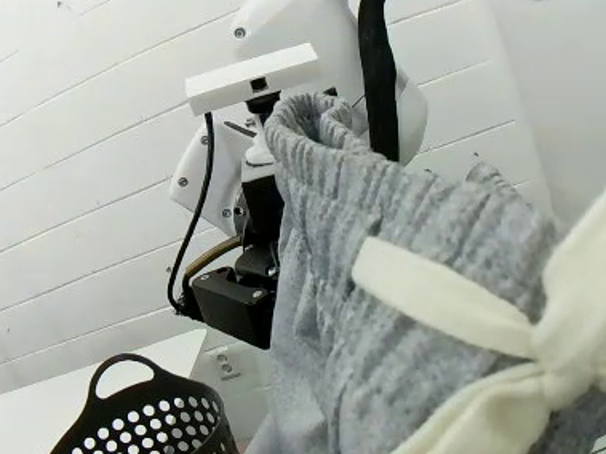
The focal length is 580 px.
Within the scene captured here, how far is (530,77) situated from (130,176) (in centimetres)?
118.2

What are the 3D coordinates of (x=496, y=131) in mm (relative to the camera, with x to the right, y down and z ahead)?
(548, -275, 1572)

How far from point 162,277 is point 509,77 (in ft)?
3.833

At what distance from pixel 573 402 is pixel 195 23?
1618 mm

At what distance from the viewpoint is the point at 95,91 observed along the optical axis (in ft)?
5.186

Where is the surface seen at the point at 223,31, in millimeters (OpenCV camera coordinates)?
(-221, -546, 1541)

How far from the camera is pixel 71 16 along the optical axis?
152.2 centimetres

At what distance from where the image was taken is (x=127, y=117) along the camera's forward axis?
1.597 meters

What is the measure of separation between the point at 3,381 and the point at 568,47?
2.167 m

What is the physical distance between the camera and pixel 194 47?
5.094 feet

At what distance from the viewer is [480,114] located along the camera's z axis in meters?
1.562

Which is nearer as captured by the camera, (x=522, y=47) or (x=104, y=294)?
(x=522, y=47)

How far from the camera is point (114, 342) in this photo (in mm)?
1774

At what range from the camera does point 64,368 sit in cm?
182.4

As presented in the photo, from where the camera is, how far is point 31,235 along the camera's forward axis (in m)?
1.697

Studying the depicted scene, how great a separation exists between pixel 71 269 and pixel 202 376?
68.7 centimetres

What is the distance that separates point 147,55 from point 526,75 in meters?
1.068

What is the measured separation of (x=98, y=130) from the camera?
63.27 inches

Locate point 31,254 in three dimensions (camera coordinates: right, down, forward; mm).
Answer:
(-871, 81, 1716)
